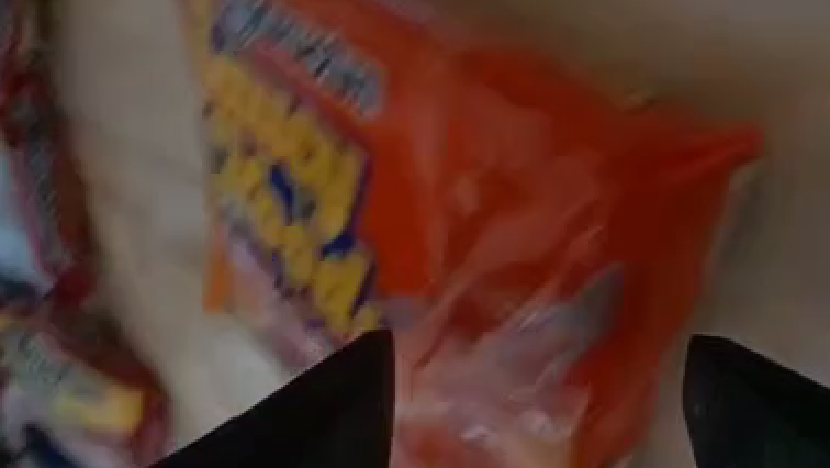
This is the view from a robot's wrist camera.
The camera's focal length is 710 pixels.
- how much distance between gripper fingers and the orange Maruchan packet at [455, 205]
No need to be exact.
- roughly 1 inch
